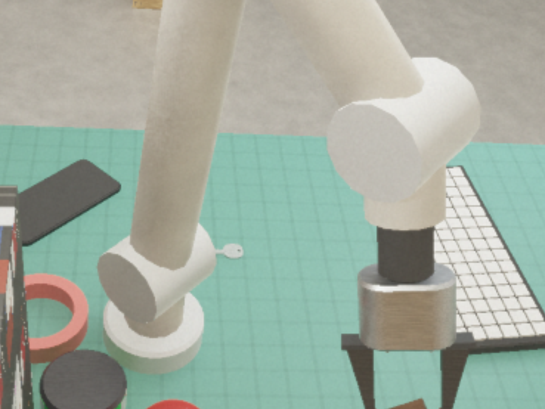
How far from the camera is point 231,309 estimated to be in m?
1.026

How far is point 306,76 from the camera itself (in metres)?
2.932

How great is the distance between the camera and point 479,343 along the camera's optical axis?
1.020 m

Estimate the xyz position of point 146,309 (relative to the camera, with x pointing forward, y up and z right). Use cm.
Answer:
(87.5, -10.0, -12.0)

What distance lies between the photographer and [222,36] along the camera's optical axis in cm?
68.3

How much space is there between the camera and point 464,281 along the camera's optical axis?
108.3 cm

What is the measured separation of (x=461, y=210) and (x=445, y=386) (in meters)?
0.445

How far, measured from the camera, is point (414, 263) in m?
0.713

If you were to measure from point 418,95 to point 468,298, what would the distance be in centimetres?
45.8

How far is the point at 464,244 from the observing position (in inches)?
44.48

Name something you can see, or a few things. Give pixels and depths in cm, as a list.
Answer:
- phone (62, 198): 111.0 cm
- can (81, 389): 87.9 cm

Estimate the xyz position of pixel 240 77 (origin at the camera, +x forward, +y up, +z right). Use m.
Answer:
(2.881, 0.400, -0.103)

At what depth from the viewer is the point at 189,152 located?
0.762 meters
